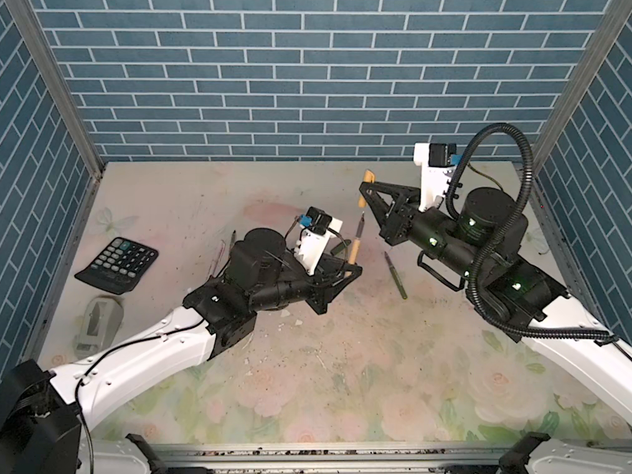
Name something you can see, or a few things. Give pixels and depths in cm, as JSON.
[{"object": "green pen", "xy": [401, 289], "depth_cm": 99.4}, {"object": "black calculator", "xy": [116, 269], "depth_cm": 100.6}]
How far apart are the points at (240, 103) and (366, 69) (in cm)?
31.3
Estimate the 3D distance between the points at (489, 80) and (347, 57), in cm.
34.3
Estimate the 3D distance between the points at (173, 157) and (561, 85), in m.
0.991
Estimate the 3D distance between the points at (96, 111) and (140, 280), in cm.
44.3
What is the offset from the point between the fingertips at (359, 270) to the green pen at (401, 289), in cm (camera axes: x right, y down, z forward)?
12.6, 7.6, 25.6
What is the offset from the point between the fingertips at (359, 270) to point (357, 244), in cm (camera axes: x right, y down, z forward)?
-0.6, -4.4, -2.3
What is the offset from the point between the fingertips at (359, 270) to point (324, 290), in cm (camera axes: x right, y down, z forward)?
-6.1, 1.7, -8.1
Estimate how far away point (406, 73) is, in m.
1.052
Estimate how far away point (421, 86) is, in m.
1.078
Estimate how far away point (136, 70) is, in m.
1.049
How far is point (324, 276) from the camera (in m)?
0.649
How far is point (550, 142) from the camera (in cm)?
120.6
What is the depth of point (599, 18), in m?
0.957
